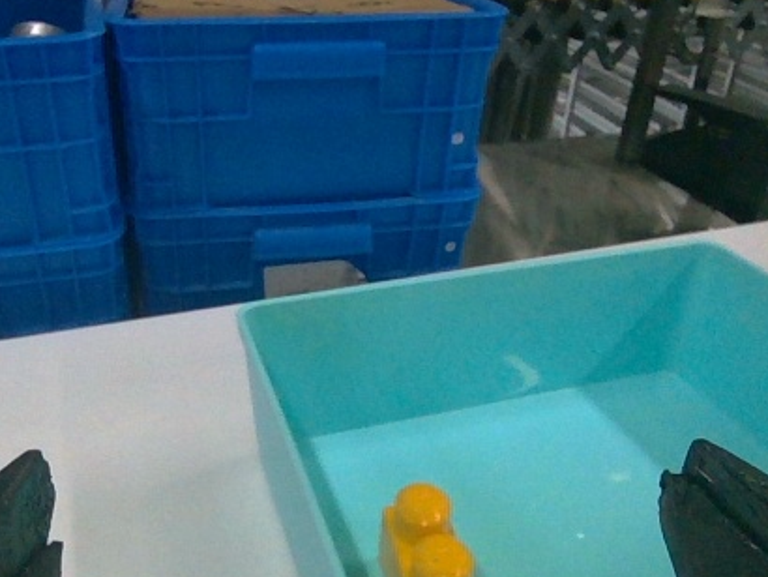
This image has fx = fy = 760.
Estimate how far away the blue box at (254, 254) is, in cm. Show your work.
Physical span ≈ 30.1 cm
Opposite edges: (138, 263), (463, 239)
Span in pixels = √((463 − 138)² + (263 − 239)²) = 326 px
Depth = focal length × physical span ÷ span in pixels = 760 × 30.1 ÷ 326 = 70.2 cm
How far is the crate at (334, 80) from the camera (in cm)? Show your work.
Physical span ≈ 30.0 cm
Opposite edges: (123, 94), (487, 71)
Span in pixels = √((487 − 123)² + (94 − 71)²) = 365 px
Depth = focal length × physical span ÷ span in pixels = 760 × 30.0 ÷ 365 = 62.5 cm
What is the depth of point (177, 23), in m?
0.566
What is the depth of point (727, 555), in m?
0.087
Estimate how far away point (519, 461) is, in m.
0.450
